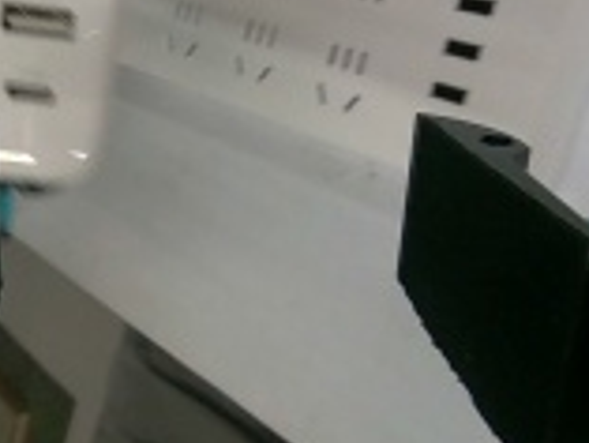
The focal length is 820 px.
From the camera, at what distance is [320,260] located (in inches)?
13.58

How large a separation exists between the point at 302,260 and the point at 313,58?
0.289 feet

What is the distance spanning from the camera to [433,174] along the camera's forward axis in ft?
0.348

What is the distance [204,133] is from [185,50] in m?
0.045

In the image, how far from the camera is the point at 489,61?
0.874 ft

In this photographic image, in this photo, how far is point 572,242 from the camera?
0.081 metres

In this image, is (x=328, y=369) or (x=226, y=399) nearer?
(x=328, y=369)

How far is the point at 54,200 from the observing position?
1.482 feet

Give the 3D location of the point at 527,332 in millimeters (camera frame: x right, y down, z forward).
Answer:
(22, 11, 88)

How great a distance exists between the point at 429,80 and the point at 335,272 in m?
0.095

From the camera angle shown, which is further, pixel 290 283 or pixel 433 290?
pixel 290 283

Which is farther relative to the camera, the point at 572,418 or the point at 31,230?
the point at 31,230

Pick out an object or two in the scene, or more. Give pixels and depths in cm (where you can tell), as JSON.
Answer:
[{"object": "charger plug", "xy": [31, 58]}, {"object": "power strip", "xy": [377, 13], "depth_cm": 29.0}]

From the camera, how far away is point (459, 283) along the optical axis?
0.101 meters

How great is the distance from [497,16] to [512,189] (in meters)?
0.188

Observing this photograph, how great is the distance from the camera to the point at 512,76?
262 mm

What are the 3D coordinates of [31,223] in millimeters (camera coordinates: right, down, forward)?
(-155, 2, 466)

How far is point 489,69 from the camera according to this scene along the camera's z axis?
26.6cm
